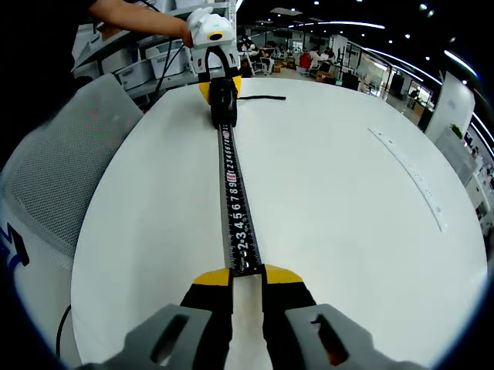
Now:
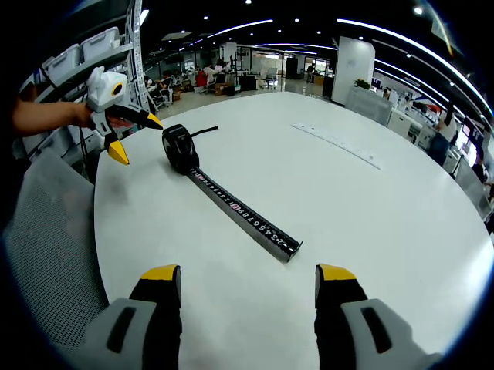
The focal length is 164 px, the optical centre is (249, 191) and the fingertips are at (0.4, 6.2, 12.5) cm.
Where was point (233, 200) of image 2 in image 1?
[236, 169]
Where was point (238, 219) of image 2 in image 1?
[222, 191]
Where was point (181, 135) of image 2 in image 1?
[223, 86]
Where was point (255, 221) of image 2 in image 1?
[237, 204]
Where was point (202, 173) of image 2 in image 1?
[231, 132]
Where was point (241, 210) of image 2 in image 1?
[234, 183]
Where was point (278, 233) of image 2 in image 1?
[248, 234]
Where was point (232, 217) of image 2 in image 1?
[220, 188]
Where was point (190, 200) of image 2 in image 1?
[202, 154]
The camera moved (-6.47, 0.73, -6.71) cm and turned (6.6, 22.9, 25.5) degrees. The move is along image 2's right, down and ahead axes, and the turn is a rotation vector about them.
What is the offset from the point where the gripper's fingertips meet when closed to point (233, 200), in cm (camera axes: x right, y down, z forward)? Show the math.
In image 1: (236, 169)
Lens distortion: small
Without the rotation = (236, 169) rotated by (-6.6, -22.9, -25.5) degrees = (161, 210)
Parallax in x = 161 - 233 = -72 px
Pixels from centre = 161 - 249 = -88 px
Depth = (focal length · move right - pixels from centre · move ahead) / parallax = (164 · (-6.47) - (-88) · (-6.71)) / (-72) = (-1061.08 - 590.48) / (-72) = -1651.56 / (-72) = 22.9 cm
Right of the camera = (x - centre x) · depth / focal length = (233 - 249) · 22.9 / 164 = -2.2 cm
Down from the camera = (y - centre y) · depth / focal length = (200 - 191) · 22.9 / 164 = 1.3 cm
Offset = (right, down, depth) - fingertips = (-2.2, 1.3, 22.9) - (0.4, 6.2, 12.5) = (-2.6, -4.9, 10.4) cm
Between the fingers? no
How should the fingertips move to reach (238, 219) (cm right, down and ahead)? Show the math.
In image 1: (222, 191)
Lens distortion: small
Without the rotation = (222, 191) rotated by (-6.6, -22.9, -25.5) degrees = (155, 241)
Parallax in x = 155 - 238 = -83 px
Pixels from centre = 155 - 249 = -94 px
Depth = (focal length · move right - pixels from centre · move ahead) / parallax = (164 · (-6.47) - (-94) · (-6.71)) / (-83) = (-1061.08 - 630.74) / (-83) = -1691.82 / (-83) = 20.4 cm
Right of the camera = (x - centre x) · depth / focal length = (238 - 249) · 20.4 / 164 = -1.4 cm
Down from the camera = (y - centre y) · depth / focal length = (219 - 191) · 20.4 / 164 = 3.5 cm
Offset = (right, down, depth) - fingertips = (-1.4, 3.5, 20.4) - (0.4, 6.2, 12.5) = (-1.8, -2.7, 7.9) cm
Between the fingers? no
